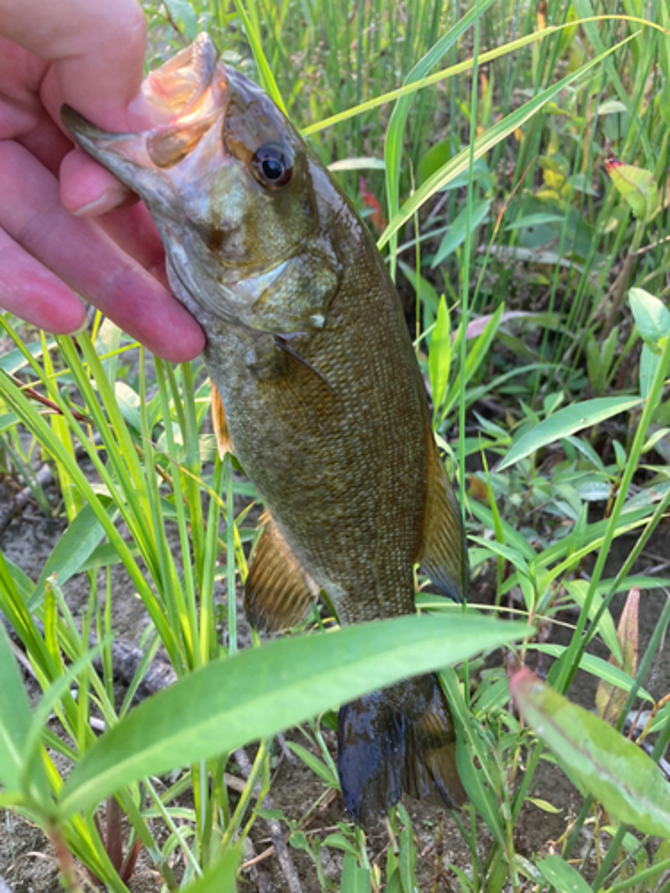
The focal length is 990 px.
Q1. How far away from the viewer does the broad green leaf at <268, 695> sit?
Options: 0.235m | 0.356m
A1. 0.235m

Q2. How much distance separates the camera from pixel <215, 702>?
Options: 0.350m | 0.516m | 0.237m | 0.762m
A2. 0.237m

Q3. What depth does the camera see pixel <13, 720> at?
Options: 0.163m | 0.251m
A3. 0.251m

